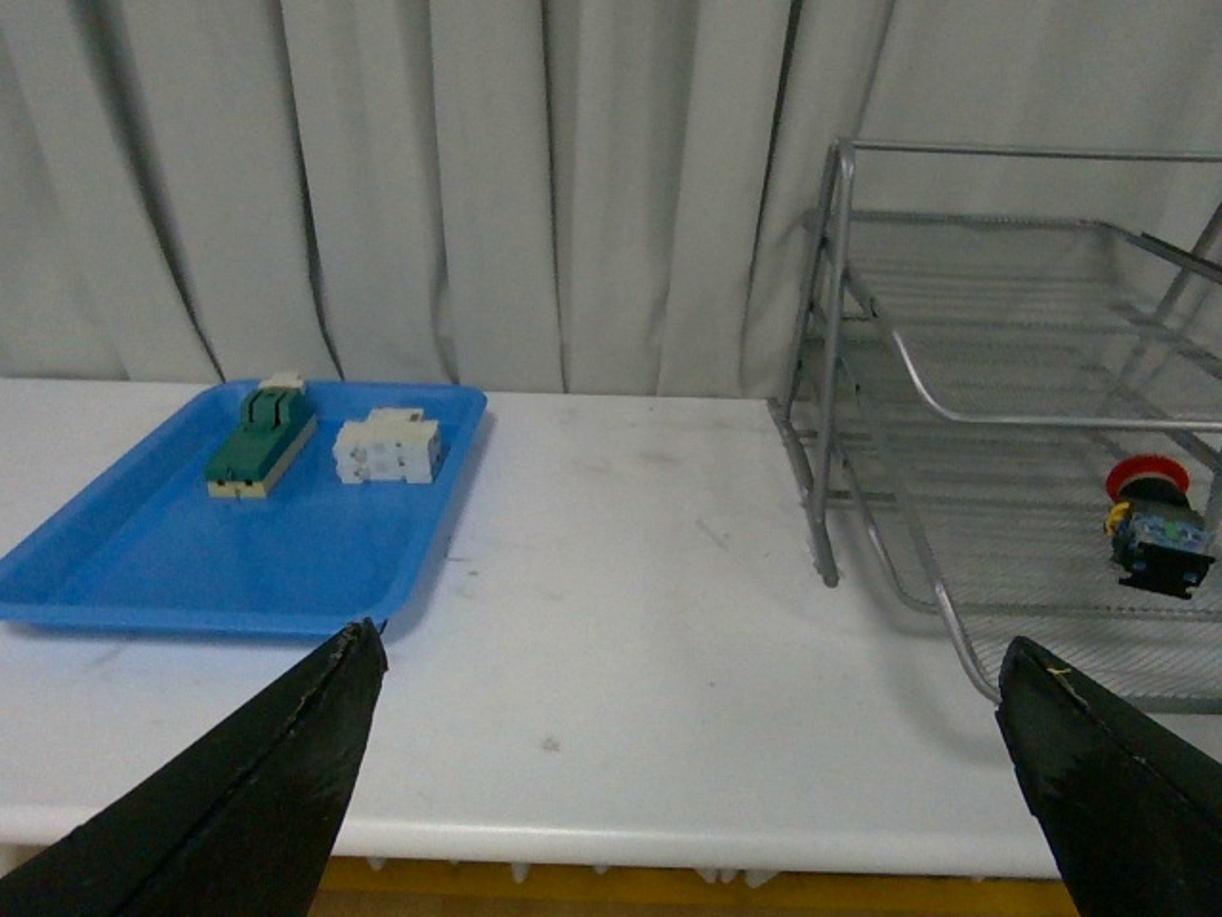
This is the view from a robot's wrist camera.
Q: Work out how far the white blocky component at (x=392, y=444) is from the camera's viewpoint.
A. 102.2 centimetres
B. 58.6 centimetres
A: B
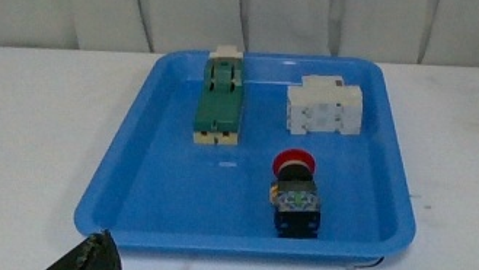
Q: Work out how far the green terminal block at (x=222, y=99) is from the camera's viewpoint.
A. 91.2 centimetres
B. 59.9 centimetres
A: B
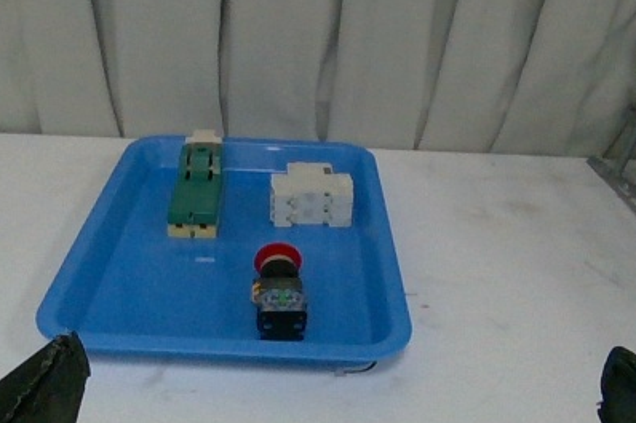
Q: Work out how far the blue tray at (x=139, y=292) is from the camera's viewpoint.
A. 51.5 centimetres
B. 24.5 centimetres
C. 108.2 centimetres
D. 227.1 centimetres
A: A
